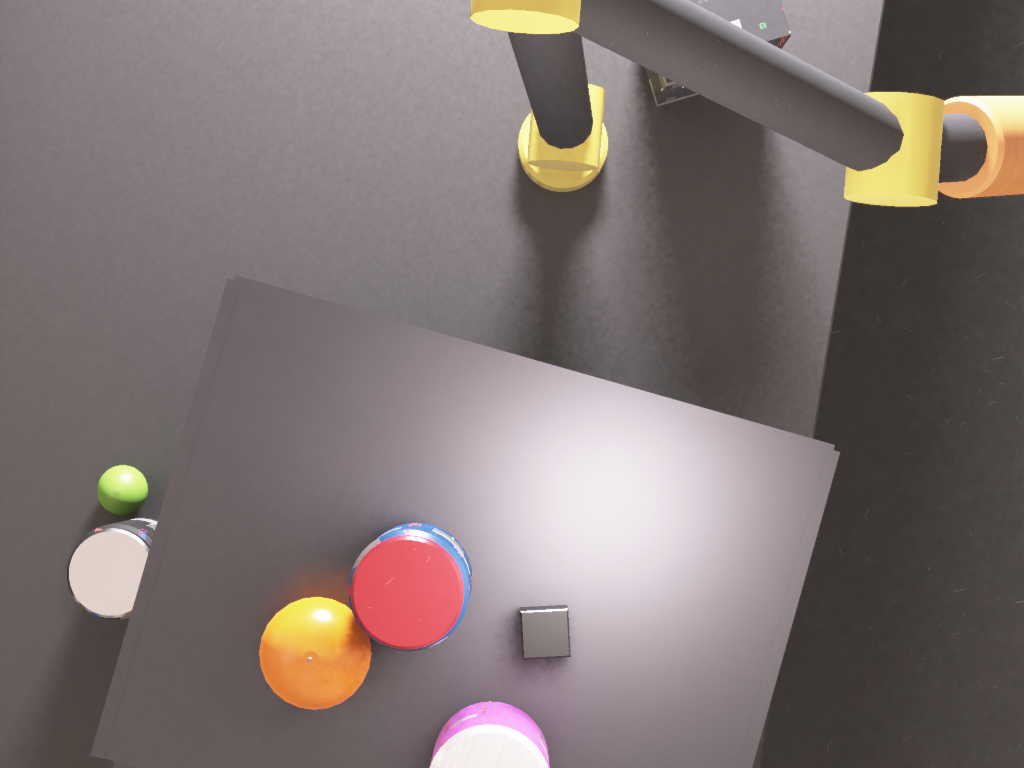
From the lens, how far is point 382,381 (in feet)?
4.210

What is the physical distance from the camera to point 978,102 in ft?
4.232

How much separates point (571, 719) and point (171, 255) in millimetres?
654

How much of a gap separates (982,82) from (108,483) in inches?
48.24

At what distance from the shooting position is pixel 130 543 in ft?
5.179

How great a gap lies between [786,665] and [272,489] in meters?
1.209

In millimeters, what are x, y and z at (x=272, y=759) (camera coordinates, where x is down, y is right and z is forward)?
(242, -155, 1277)

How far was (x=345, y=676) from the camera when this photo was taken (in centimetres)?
122.2

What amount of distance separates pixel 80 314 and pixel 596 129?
48.7 centimetres

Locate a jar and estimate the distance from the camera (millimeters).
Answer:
[110, 567], 1578 millimeters

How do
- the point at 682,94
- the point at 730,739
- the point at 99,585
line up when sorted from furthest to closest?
the point at 682,94 → the point at 99,585 → the point at 730,739

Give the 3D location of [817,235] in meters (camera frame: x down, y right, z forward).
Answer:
(-0.130, 0.267, 1.732)

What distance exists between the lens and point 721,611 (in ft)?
4.197

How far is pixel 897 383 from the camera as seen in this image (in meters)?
2.366

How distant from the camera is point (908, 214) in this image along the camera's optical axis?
2.372 meters

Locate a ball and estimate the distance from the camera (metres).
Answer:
(122,490), 1.684 metres

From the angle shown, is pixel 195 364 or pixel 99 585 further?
pixel 195 364

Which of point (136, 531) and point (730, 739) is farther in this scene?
point (136, 531)

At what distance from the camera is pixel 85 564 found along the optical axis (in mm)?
1578
